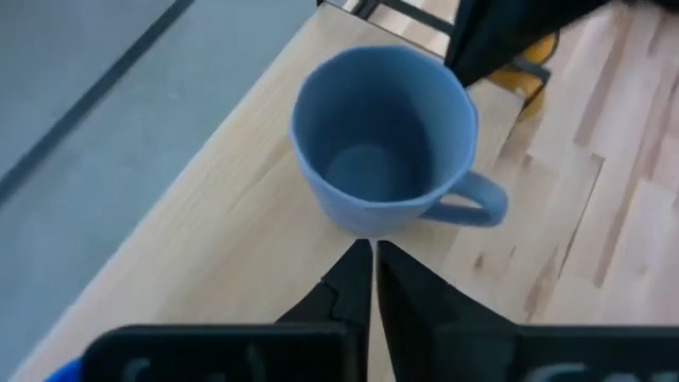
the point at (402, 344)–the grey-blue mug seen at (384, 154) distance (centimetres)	18.4
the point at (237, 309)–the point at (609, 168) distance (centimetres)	47.1
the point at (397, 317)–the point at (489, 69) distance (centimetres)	15.3
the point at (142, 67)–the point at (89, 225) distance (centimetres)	71.2
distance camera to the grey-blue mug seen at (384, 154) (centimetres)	24.7
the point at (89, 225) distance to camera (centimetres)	128.1
